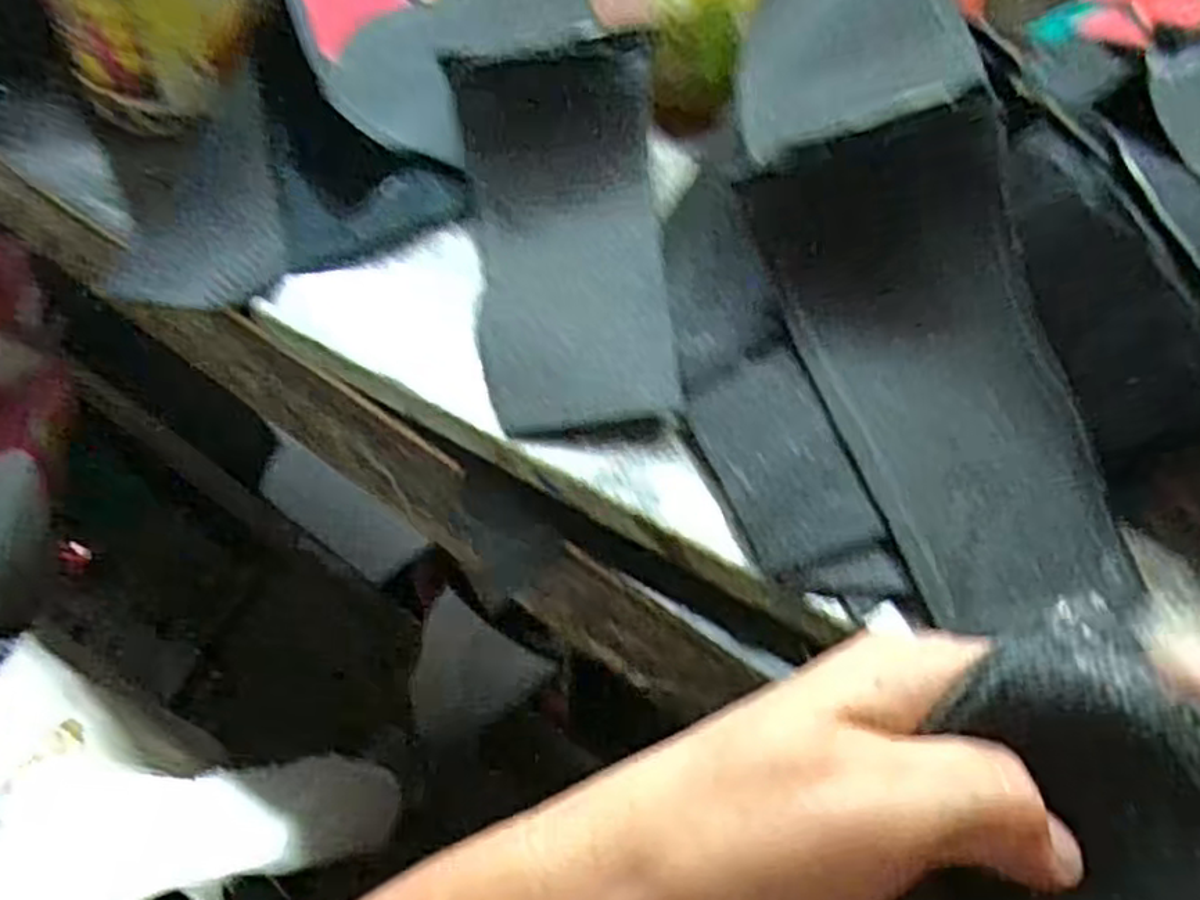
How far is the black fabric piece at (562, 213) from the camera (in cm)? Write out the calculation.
Endpoints: (544, 52), (590, 435)
Real size ~ 17.4 cm
Size in pixels = sqrt((590 - 544)**2 + (435 - 52)**2) = 386 px
Focal length ~ 900 px
Distance = focal length * real size / size in pixels = 900 * 17.4 / 386 = 40.6 cm
